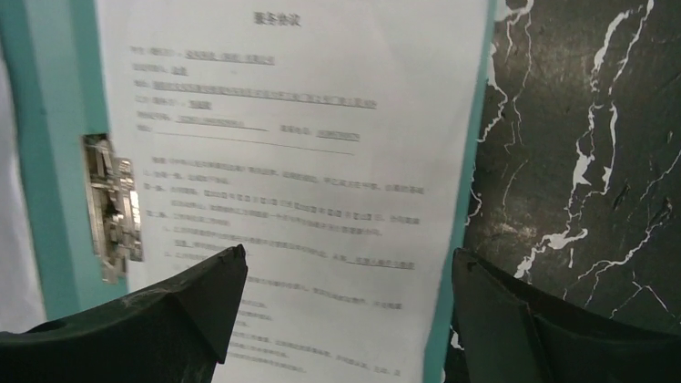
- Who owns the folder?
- I can't tell from the photo who owns the folder.
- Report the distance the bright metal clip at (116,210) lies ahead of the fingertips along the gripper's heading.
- 0.083 meters
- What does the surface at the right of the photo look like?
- It is a dark, marble-like surface with white veins running through it.
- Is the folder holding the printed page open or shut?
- Open
